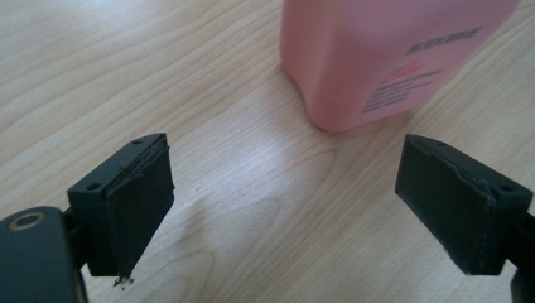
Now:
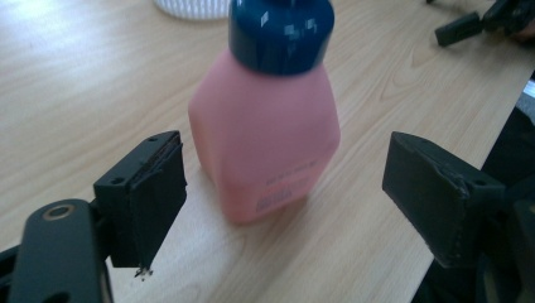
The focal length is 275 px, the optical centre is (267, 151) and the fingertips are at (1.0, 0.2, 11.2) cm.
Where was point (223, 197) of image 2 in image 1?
[322, 81]
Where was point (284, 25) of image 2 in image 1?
out of view
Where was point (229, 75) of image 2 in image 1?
out of view
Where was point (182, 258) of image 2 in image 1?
[257, 167]
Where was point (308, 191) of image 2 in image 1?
[415, 105]
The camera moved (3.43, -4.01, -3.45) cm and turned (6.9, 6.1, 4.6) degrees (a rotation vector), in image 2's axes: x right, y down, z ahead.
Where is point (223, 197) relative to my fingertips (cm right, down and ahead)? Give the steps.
In image 1: (322, 81)
Lens distortion: small
Corrected for the turn = (322, 81) rotated by (-6.9, -6.1, -4.6) degrees = (287, 113)
Parallax in y = 113 - 197 = -84 px
Pixels from centre = 113 - 151 = -38 px
Depth = (focal length * move down - pixels from centre * move ahead) / parallax = (275 * (-4.01) - (-38) * (-3.45)) / (-84) = (-1102.75 - 131.1) / (-84) = -1233.85 / (-84) = 14.7 cm
Right of the camera = (x - centre x) * depth / focal length = (223 - 267) * 14.7 / 275 = -2.4 cm
Down from the camera = (y - centre y) * depth / focal length = (197 - 151) * 14.7 / 275 = 2.5 cm
From the fingertips = (right, down, depth) - fingertips = (-2.4, 2.5, 14.7) - (1.0, 0.2, 11.2) = (-3.4, 2.3, 3.5) cm
Would the fingertips close on that exact spot? no
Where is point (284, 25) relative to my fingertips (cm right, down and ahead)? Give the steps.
In image 1: out of view, so can't triangulate
Estimated depth ~ 8.7 cm
Right of the camera = (x - centre x) * depth / focal length = (284 - 267) * 8.7 / 275 = 0.5 cm
Down from the camera = (y - centre y) * depth / focal length = (25 - 151) * 8.7 / 275 = -4.0 cm
From the fingertips = (right, down, depth) - fingertips = (0.5, -4.0, 8.7) - (1.0, 0.2, 11.2) = (-0.5, -4.2, -2.5) cm
Would the fingertips close on that exact spot? no
